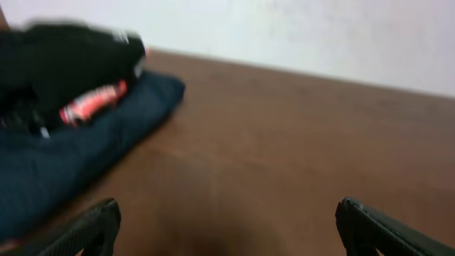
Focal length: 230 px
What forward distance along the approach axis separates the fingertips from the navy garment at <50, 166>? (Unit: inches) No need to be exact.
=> The navy garment at <50, 166>: 4 in.
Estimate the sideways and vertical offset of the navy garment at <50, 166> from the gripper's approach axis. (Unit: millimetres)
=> You'd move 152 mm to the left and 43 mm down.
